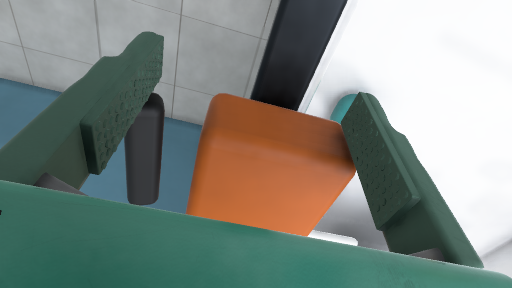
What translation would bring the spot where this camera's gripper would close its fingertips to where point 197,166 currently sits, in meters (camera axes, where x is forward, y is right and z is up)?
(0.001, -0.034, -0.044)

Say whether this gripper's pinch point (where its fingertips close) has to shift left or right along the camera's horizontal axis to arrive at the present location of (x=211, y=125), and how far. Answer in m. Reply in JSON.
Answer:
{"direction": "left", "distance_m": 0.024}

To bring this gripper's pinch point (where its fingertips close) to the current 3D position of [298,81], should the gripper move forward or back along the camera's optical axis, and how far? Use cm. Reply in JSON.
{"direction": "forward", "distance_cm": 3.1}

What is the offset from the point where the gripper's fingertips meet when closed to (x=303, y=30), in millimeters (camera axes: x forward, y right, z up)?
(11, 24, 32)

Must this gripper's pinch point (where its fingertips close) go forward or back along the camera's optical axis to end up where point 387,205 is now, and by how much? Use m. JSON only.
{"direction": "back", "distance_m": 0.041}

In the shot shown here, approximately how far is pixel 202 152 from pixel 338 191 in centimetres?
7.7

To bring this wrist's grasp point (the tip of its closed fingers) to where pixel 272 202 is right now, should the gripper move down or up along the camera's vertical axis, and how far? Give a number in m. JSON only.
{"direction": "down", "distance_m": 0.066}

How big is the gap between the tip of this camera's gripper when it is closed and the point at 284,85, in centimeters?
3.8

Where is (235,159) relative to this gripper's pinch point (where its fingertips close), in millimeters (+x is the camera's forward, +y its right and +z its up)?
(-8, -13, -40)

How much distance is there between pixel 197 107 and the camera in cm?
124.2

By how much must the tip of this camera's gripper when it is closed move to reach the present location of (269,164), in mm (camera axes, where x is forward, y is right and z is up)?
(-6, 4, -42)

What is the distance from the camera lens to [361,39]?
292 millimetres

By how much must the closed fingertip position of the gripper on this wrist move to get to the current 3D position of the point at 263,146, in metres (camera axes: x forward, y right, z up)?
(-0.010, 0.001, -0.033)

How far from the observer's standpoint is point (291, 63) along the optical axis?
0.17 metres

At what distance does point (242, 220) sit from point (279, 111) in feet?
0.23

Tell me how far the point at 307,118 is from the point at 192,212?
0.09m

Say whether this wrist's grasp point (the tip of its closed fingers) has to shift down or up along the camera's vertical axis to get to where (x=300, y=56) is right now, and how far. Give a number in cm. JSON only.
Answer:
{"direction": "up", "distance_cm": 2.1}

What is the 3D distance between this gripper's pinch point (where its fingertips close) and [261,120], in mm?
19

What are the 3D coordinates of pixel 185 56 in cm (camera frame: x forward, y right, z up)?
(108.5, -28.1, 34.9)

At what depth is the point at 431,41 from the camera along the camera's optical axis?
11.45 inches
